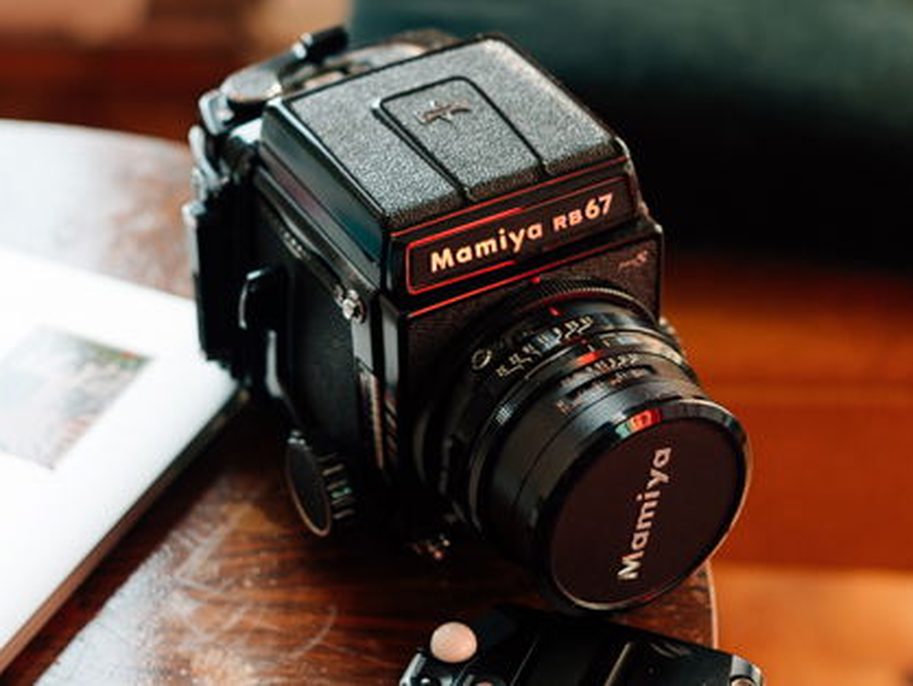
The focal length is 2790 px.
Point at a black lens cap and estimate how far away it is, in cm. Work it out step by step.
Position in the image: (643, 505)
Endpoints: (553, 590), (734, 418)
Apparent span = sqrt((734 - 553)^2 + (590 - 418)^2) = 250 px
True span ≈ 8.3 cm
Distance from the camera = focal length * true span / apparent span = 2790 * 8.3 / 250 = 92.6 cm
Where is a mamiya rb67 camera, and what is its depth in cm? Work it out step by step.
Position in the image: (457, 313)
Endpoints: (247, 68), (684, 575)
Apparent span = sqrt((684 - 247)^2 + (575 - 68)^2) = 669 px
True span ≈ 22.6 cm
Distance from the camera = focal length * true span / apparent span = 2790 * 22.6 / 669 = 94.3 cm
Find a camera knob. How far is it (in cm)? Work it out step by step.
Position in the image: (317, 486)
Endpoints: (295, 431), (337, 529)
Apparent span = sqrt((337 - 295)^2 + (529 - 431)^2) = 107 px
True span ≈ 3.7 cm
Distance from the camera = focal length * true span / apparent span = 2790 * 3.7 / 107 = 96.5 cm
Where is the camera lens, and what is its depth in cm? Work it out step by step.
Position in the image: (586, 451)
Endpoints: (485, 333), (691, 569)
Apparent span = sqrt((691 - 485)^2 + (569 - 333)^2) = 313 px
True span ≈ 10.3 cm
Distance from the camera = focal length * true span / apparent span = 2790 * 10.3 / 313 = 91.8 cm
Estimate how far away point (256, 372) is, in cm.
103.0
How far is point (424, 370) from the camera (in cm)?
93.5
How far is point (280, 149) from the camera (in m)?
0.972
